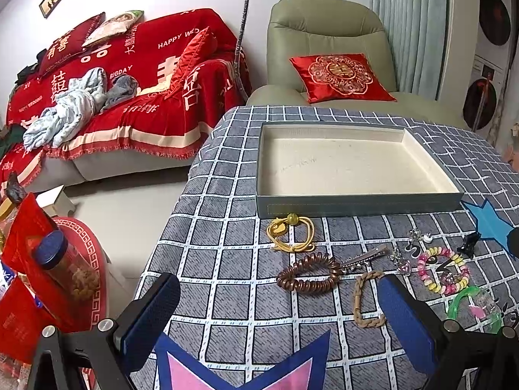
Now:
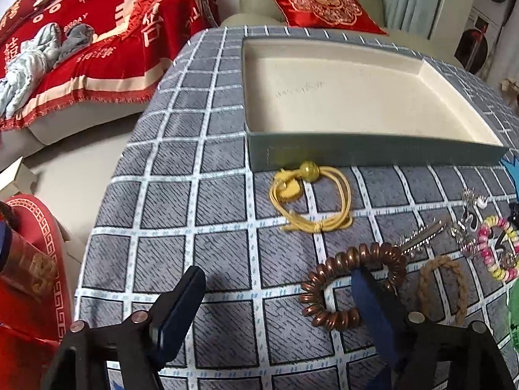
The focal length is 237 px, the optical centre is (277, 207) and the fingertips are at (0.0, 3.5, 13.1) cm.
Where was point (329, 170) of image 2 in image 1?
[304, 219]
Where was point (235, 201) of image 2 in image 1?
[248, 234]
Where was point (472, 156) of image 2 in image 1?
[431, 205]
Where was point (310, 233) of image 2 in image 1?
[288, 252]
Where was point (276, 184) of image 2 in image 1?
[271, 225]
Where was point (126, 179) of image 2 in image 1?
[182, 215]
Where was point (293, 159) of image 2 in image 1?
[284, 212]
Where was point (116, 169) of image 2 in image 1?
[174, 208]
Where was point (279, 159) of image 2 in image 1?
[275, 211]
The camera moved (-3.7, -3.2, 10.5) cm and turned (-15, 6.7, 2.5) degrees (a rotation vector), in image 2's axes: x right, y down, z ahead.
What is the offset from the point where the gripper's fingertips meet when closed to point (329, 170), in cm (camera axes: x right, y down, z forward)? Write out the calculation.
Match in image 1: (304, 219)
Lens distortion: small
Without the rotation = (304, 219) rotated by (15, -6.7, -2.5) degrees = (275, 156)
Parallax in x = 275 − 329 = -54 px
Pixels from centre = 275 − 277 = -2 px
Depth = (focal length × move right − pixels from centre × move ahead) / parallax = (237 × (-3.7) − (-2) × 10.5) / (-54) = (-876.9 − (-21)) / (-54) = -855.9 / (-54) = 15.8 cm
Right of the camera = (x − centre x) × depth / focal length = (329 − 277) × 15.8 / 237 = 3.5 cm
Down from the camera = (y − centre y) × depth / focal length = (170 − 207) × 15.8 / 237 = -2.5 cm
Offset = (right, down, depth) − fingertips = (3.5, -2.5, 15.8) − (0.0, 3.5, 13.1) = (3.5, -6.0, 2.7) cm
Would closing now pinch that exact spot? no
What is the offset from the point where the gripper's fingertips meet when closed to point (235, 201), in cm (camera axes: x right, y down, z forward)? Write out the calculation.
Match in image 1: (248, 234)
Lens distortion: small
Without the rotation = (248, 234) rotated by (15, -6.7, -2.5) degrees = (219, 173)
Parallax in y = 173 − 201 = -28 px
Pixels from centre = 173 − 207 = -34 px
Depth = (focal length × move down − pixels from centre × move ahead) / parallax = (237 × (-3.2) − (-34) × 10.5) / (-28) = (-758.4 − (-357)) / (-28) = -401.4 / (-28) = 14.3 cm
Right of the camera = (x − centre x) × depth / focal length = (235 − 277) × 14.3 / 237 = -2.5 cm
Down from the camera = (y − centre y) × depth / focal length = (201 − 207) × 14.3 / 237 = -0.4 cm
Offset = (right, down, depth) − fingertips = (-2.5, -0.4, 14.3) − (0.0, 3.5, 13.1) = (-2.5, -3.9, 1.2) cm
Would closing now pinch that exact spot? no
